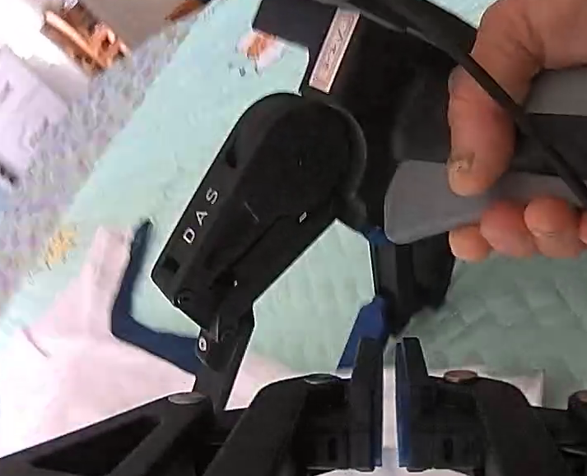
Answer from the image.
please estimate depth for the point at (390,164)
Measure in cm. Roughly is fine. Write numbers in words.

Twenty-one centimetres.

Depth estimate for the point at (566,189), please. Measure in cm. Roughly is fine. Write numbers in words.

Sixteen centimetres.

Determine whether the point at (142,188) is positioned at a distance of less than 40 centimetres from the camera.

No.

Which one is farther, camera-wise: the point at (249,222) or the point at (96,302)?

The point at (96,302).

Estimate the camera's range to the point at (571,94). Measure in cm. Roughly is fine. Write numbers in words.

Fifteen centimetres.

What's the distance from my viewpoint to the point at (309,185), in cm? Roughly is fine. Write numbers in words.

Twenty centimetres.

